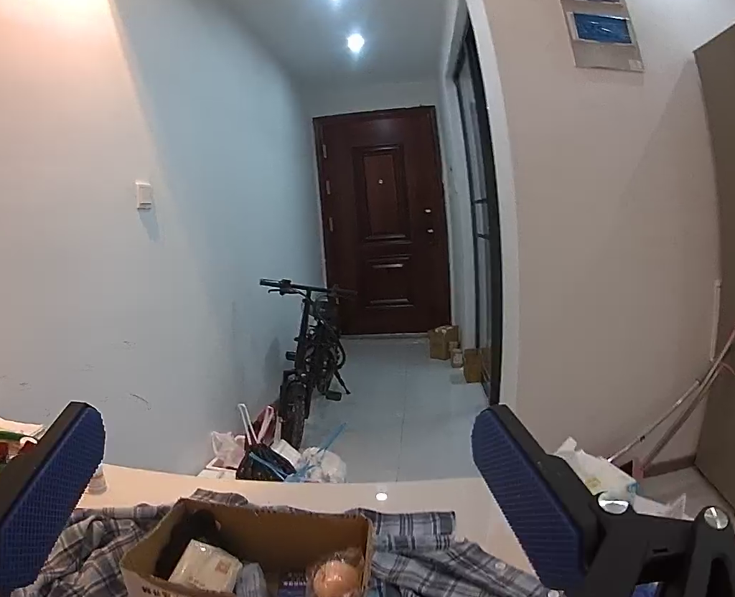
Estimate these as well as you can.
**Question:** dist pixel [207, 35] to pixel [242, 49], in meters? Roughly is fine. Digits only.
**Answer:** 0.5

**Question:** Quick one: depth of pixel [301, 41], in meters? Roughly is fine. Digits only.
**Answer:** 2.8

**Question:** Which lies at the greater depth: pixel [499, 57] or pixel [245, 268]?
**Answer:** pixel [245, 268]

